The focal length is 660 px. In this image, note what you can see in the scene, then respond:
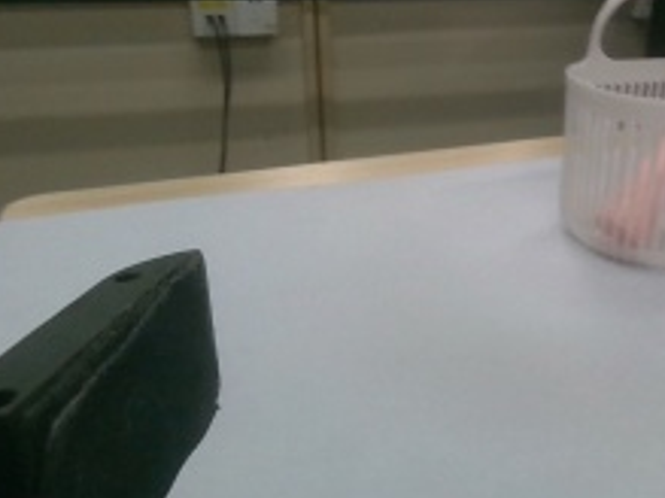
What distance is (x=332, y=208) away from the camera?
411 millimetres

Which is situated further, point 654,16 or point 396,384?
point 654,16

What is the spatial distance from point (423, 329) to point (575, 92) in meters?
0.15

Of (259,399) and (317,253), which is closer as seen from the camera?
(259,399)

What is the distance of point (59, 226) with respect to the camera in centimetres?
40.0

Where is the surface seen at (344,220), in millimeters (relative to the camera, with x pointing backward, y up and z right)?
(-395, 17, 8)

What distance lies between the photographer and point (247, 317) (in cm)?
30.8

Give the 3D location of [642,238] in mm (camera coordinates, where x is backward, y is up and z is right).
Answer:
(-322, 5, 161)

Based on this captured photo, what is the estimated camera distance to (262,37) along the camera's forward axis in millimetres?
1426

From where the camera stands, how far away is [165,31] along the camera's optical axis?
1.37 metres

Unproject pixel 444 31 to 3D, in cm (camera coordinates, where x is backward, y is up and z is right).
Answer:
(-153.6, 51.9, 26.8)

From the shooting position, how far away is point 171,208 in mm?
418

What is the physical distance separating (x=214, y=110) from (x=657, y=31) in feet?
3.17

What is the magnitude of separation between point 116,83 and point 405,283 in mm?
1212

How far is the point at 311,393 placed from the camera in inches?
10.16

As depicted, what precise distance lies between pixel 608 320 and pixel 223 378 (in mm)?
171

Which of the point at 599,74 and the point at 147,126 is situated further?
the point at 147,126

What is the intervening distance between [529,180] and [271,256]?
0.640ft

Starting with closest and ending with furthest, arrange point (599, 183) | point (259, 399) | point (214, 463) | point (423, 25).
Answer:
1. point (214, 463)
2. point (259, 399)
3. point (599, 183)
4. point (423, 25)

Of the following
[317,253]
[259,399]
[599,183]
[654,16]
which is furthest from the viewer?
[654,16]

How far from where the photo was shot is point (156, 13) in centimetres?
135.3

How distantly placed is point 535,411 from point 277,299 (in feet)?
0.44

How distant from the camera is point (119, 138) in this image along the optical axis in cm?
144.5
